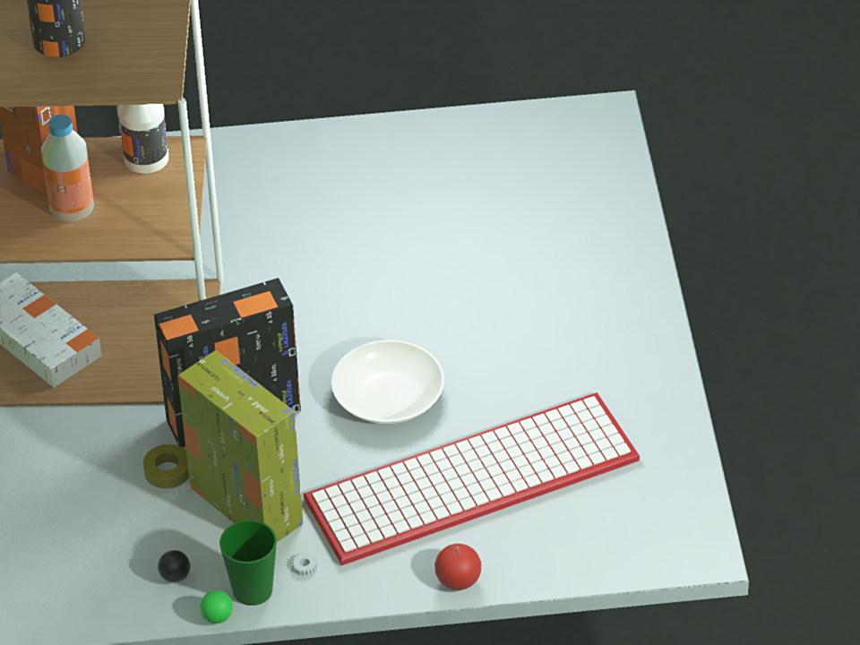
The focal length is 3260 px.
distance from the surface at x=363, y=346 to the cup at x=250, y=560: 0.41m
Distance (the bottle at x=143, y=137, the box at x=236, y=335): 0.29m
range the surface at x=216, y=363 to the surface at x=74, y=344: 0.35m
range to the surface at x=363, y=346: 4.49m
